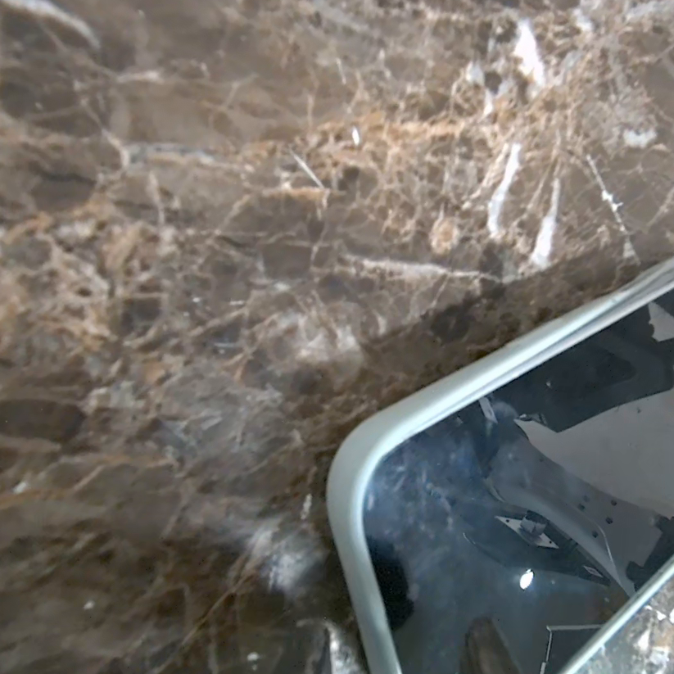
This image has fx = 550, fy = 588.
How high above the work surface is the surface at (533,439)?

1.6 cm.

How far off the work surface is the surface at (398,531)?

1.6 cm.

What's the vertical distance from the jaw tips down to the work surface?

1.8 cm.

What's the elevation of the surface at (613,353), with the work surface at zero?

1.6 cm.

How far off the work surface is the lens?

10.0 cm.

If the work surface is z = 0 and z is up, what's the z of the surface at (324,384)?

0.0 cm.

